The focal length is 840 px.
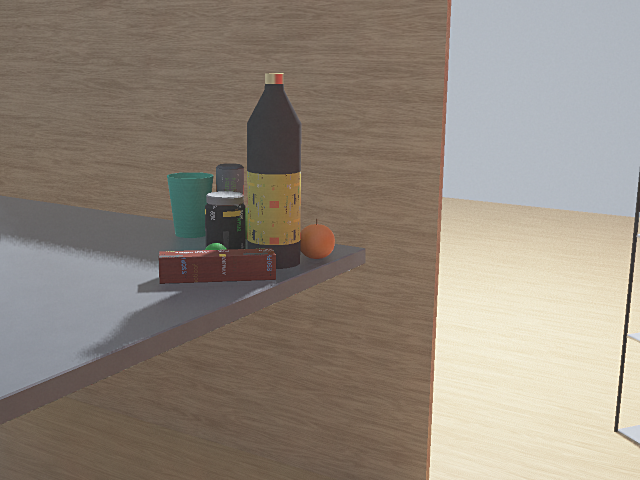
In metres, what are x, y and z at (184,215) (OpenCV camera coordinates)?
(-0.253, -0.046, 1.564)

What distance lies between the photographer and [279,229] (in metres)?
1.35

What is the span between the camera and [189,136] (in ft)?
6.81

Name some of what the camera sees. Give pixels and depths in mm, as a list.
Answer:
- cup (189,202): 1555 mm
- jar (225,220): 1407 mm

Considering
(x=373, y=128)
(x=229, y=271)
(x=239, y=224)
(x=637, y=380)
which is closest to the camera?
(x=229, y=271)

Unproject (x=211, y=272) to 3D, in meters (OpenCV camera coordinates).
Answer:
(-0.165, 0.050, 1.276)

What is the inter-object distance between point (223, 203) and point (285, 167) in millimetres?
141

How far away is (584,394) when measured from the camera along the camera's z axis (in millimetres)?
2568

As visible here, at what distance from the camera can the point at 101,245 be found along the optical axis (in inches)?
59.38

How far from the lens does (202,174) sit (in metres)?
1.62

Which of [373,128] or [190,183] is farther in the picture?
[373,128]

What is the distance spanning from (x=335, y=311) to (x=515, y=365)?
108.1cm

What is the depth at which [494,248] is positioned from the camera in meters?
4.48

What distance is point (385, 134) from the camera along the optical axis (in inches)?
70.88

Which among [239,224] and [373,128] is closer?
[239,224]

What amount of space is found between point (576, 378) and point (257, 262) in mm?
1733

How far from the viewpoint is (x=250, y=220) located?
1.36m

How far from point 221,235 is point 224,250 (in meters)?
0.11
